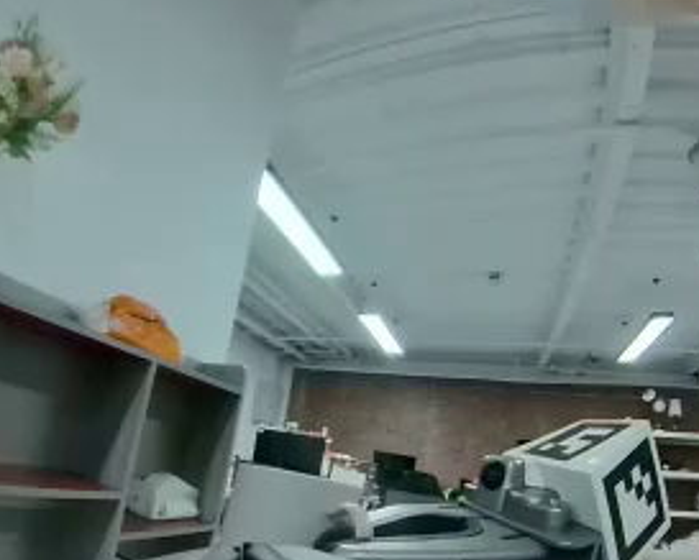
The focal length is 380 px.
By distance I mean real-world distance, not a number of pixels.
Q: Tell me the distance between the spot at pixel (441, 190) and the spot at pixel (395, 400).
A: 3.59 m.
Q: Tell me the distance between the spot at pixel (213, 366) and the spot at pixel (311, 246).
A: 1.92 m.
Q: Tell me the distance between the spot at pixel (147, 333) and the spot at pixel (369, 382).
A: 5.33 m.
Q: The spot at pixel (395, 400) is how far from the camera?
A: 5.44 m.
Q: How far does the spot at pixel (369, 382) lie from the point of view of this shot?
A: 5.63 m.
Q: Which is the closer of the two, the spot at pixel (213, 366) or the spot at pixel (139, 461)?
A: The spot at pixel (139, 461).
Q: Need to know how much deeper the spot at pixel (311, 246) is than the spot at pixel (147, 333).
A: 2.10 m.
